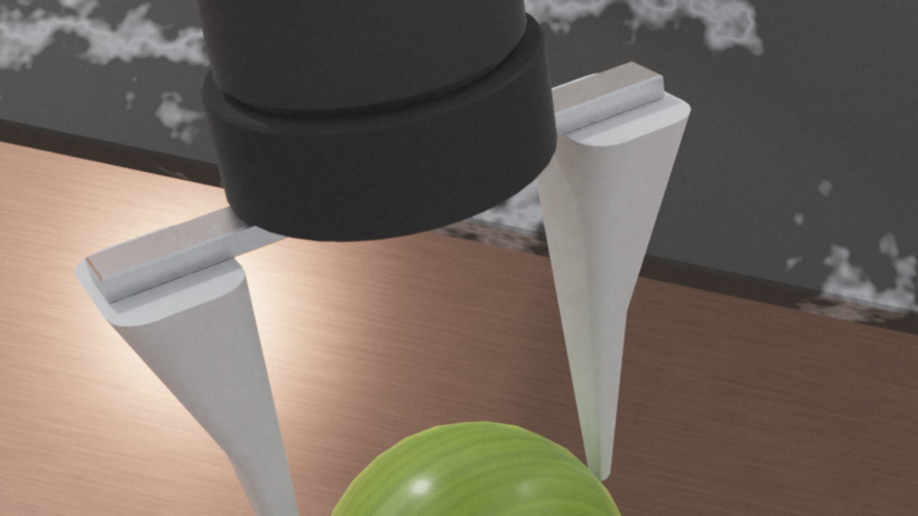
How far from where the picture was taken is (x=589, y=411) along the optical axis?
1.225ft

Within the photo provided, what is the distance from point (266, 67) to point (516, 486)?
0.12 metres

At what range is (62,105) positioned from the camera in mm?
758

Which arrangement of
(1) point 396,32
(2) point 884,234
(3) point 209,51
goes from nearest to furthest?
(1) point 396,32 → (3) point 209,51 → (2) point 884,234

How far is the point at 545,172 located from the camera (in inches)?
13.66

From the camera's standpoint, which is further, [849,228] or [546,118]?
[849,228]

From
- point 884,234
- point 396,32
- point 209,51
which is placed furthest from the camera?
point 884,234

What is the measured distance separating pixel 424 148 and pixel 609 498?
0.418 feet

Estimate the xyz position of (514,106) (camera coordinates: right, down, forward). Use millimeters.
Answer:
(11, -30, 288)

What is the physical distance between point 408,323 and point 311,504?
187 mm

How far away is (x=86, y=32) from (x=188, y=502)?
61.7 cm

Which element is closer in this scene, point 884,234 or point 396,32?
point 396,32

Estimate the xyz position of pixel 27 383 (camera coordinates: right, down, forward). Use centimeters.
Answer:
(-39.0, 11.4, 133.2)

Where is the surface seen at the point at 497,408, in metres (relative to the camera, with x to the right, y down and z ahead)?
(0.034, 0.135, 1.319)

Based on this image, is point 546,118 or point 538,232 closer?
point 546,118

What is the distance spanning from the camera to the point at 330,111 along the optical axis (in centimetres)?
27.9

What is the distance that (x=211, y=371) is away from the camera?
29.9 cm

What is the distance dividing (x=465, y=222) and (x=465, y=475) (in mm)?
395

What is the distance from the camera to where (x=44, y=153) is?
4.643 feet

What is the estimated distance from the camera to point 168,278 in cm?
29.7

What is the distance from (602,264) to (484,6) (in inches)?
3.34

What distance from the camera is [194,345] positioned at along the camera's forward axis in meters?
0.29

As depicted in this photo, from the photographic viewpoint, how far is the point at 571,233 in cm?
34.6
